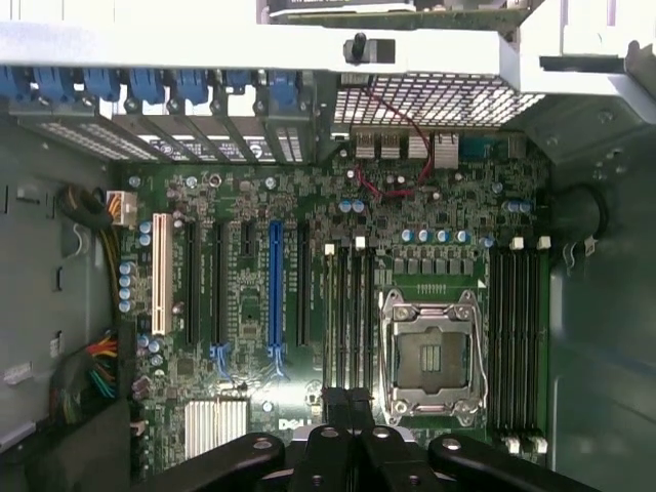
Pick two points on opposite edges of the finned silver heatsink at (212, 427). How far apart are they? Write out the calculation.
Real size ≈ 4.5 cm
Edges: (185, 427), (247, 427)
Size in the image = 247 - 185 = 62 px
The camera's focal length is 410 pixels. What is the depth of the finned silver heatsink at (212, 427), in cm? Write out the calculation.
Depth = focal length × real size / size in the image = 410 × 4.5 / 62 = 29.8 cm
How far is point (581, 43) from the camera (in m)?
0.17
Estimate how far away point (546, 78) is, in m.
0.17
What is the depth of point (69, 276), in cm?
25.1
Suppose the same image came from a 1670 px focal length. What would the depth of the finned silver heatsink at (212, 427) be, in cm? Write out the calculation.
Depth = focal length × real size / size in the image = 1670 × 4.5 / 62 = 121.2 cm
